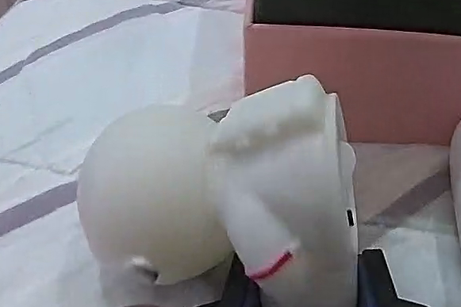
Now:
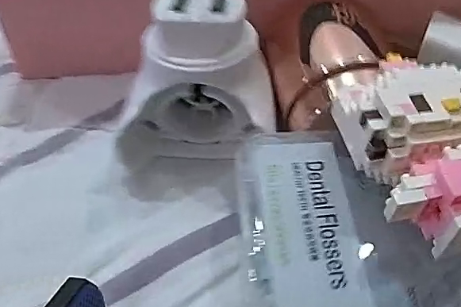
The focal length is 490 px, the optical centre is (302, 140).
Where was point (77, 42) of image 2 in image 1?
[358, 104]
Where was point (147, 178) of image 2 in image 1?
out of view
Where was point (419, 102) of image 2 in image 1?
out of view
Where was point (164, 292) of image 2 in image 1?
out of view
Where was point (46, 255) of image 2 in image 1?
out of view
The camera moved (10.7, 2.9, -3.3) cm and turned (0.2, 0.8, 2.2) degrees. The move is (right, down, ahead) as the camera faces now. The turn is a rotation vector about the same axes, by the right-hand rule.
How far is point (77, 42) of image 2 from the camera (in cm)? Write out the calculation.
In image 1: (358, 104)
Lens distortion: too large to triangulate
Estimated depth: about 18.2 cm
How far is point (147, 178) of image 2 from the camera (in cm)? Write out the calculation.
In image 1: out of view, so can't triangulate
Estimated depth: about 16.2 cm
